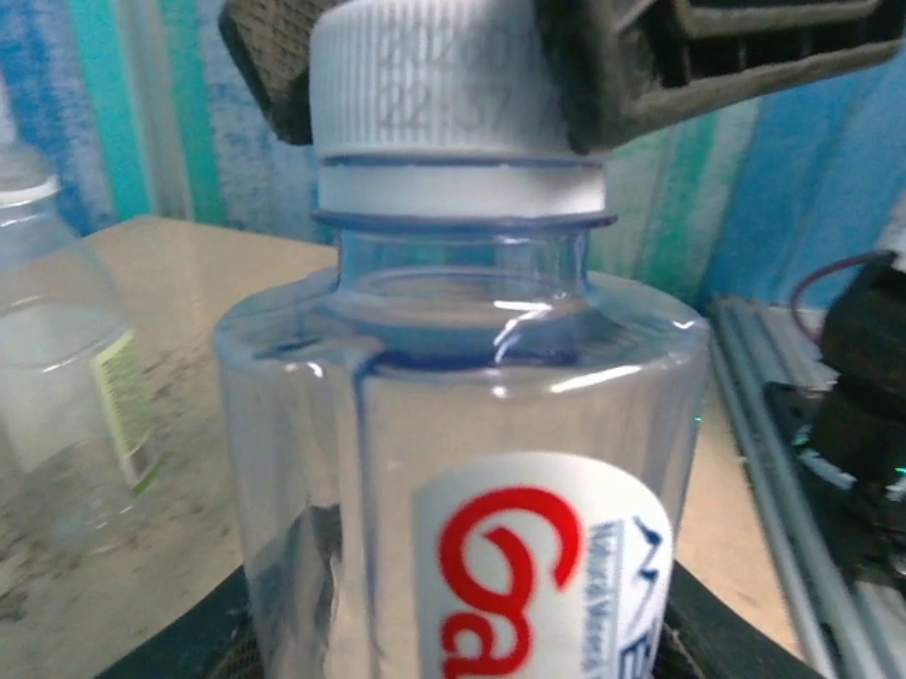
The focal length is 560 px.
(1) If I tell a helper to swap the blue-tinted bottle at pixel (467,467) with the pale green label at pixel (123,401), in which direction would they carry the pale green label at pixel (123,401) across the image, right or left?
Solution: right
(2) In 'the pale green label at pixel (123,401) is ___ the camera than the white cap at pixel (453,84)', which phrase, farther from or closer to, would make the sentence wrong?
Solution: closer to
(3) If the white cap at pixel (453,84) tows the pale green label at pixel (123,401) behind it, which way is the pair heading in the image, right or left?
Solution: right
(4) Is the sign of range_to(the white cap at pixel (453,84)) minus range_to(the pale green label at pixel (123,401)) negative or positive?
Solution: negative
